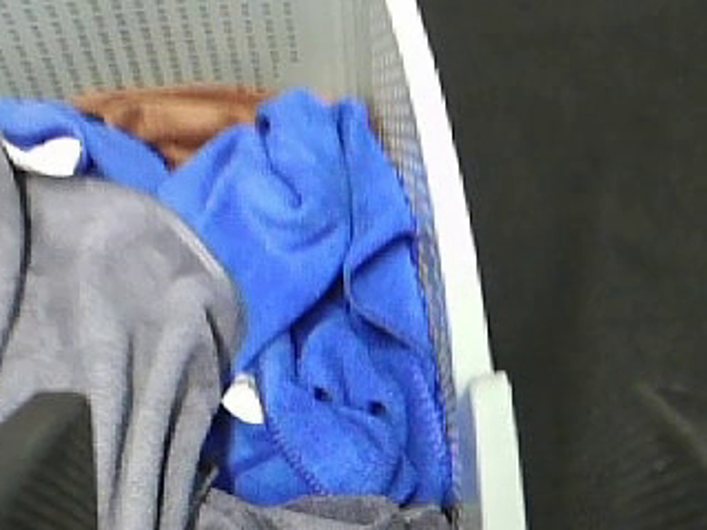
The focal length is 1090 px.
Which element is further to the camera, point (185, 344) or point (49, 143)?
point (49, 143)

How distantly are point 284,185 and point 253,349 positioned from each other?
7.0 centimetres

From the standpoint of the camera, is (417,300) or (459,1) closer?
(417,300)

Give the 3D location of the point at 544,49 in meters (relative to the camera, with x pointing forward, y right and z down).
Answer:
(0.608, 0.107, -0.121)

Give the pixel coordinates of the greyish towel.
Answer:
[91,338]

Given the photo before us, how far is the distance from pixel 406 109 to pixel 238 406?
12.6 cm

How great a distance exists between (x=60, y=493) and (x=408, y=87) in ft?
0.953

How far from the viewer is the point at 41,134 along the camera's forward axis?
49.3 cm

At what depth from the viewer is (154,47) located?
54.6 cm

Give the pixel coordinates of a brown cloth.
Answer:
(176, 114)

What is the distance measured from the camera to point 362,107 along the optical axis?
0.499m

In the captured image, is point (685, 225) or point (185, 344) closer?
point (185, 344)

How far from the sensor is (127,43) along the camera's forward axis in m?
0.542

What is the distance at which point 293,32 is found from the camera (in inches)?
21.32

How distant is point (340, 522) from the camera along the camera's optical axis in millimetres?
362

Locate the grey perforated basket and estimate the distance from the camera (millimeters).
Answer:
(428,140), 362 millimeters

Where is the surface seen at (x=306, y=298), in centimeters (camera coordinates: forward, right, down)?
(43.8, -1.9, 1.3)

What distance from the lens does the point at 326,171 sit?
0.454 meters

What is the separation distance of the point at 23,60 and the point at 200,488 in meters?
0.268

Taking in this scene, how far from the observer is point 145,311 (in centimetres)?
42.2

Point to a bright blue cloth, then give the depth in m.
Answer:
(311, 276), 0.443 m
